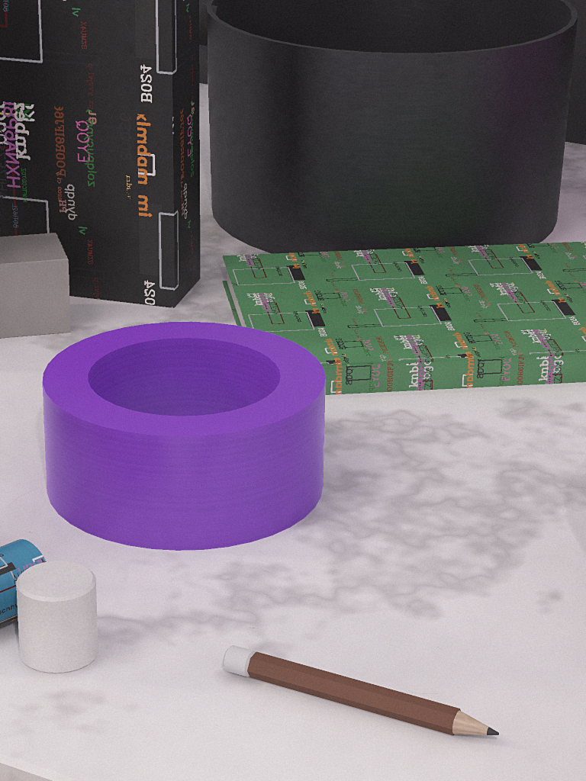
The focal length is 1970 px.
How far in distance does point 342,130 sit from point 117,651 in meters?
0.392

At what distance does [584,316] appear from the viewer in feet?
3.045

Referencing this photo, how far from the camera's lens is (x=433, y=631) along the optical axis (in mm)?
696

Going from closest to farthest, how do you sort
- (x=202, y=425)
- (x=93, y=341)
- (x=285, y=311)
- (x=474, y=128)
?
(x=202, y=425) < (x=93, y=341) < (x=285, y=311) < (x=474, y=128)

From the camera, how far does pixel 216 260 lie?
1.031 m

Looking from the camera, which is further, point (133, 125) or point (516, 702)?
point (133, 125)

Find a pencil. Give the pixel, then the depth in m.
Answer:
(352, 692), 0.647 m

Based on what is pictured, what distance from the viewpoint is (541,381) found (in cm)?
89.2

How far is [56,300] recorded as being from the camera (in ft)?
3.054

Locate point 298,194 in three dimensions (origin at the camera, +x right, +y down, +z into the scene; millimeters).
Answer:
(3, -101, 1017)

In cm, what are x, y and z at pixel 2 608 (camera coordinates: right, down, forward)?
(-10.0, 7.5, 68.0)

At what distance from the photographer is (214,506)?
29.16 inches

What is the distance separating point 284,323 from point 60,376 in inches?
6.62

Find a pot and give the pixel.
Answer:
(387,120)

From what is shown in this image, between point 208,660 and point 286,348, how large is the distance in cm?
17.1

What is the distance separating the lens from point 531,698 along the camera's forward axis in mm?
658

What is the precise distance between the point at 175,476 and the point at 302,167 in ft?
1.038

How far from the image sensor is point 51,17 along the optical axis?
3.034 feet

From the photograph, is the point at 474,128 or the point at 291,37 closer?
the point at 474,128
